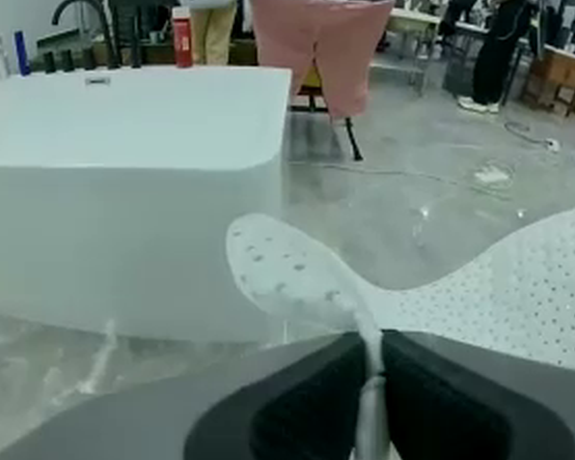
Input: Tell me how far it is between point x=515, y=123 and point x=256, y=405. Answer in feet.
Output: It comes to 10.5 ft.
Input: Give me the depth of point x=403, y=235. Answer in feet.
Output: 3.9 ft or so.
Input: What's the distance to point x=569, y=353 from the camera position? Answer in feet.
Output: Roughly 0.3 ft.
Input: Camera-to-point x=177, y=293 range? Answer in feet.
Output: It's about 2.6 ft away.
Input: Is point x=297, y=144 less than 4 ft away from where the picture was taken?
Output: No.
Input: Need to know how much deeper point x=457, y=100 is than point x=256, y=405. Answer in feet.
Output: Just about 8.5 ft.
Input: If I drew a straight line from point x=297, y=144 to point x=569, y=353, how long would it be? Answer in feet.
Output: I'd say 5.9 ft.
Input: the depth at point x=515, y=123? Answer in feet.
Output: Estimated at 7.5 ft.
